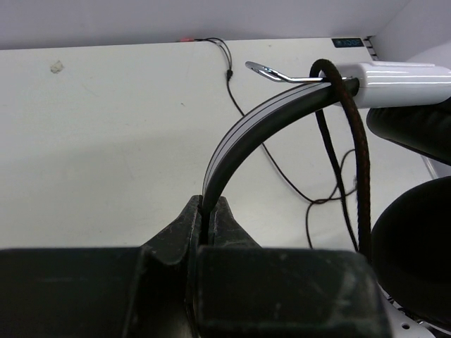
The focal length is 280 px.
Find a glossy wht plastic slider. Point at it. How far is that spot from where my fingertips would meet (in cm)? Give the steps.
Where the fingertips would meet: pixel (210, 202), depth ≈ 14.9 cm
Glossy wht plastic slider: pixel (389, 84), depth ≈ 10.3 cm
Ahead = object depth - fingertip depth = 10.3 - 14.9 = -4.6 cm
Right of the fingertips ≈ 6.9 cm
Down from the fingertips ≈ -5.0 cm
Distance = √(ahead² + right² + down²) = √((-4.6)² + 6.9² + (-5.0)²) = 9.7 cm
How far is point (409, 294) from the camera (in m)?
0.160
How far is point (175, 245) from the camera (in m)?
0.081
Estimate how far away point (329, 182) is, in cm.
63.1
